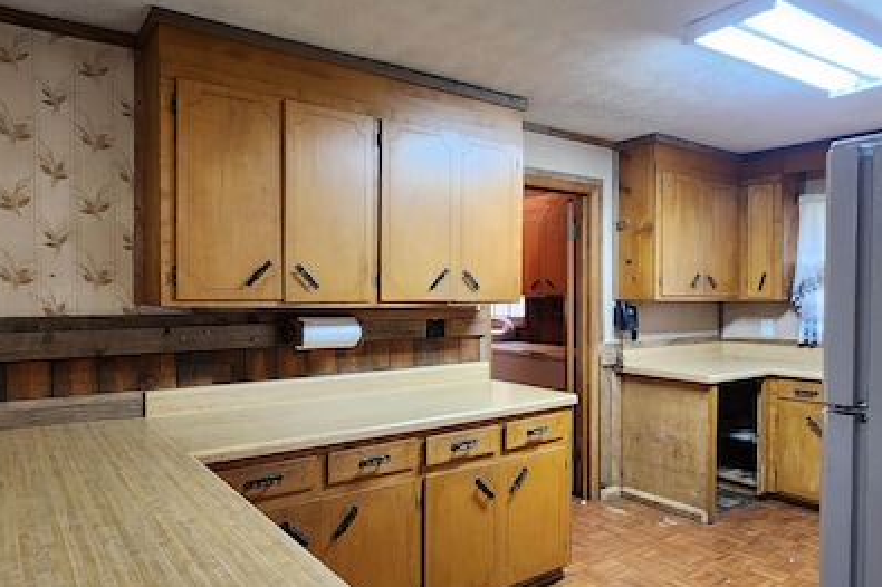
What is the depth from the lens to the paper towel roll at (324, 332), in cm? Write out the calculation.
Edge pixels: (296, 334), (363, 334)
Actual span parallel to the image plane ~ 27.6 cm
Apparent span = 363 - 296 = 67 px
Focal length ~ 620 px
Distance from the camera = focal length * actual span / apparent span = 620 * 27.6 / 67 = 255.4 cm
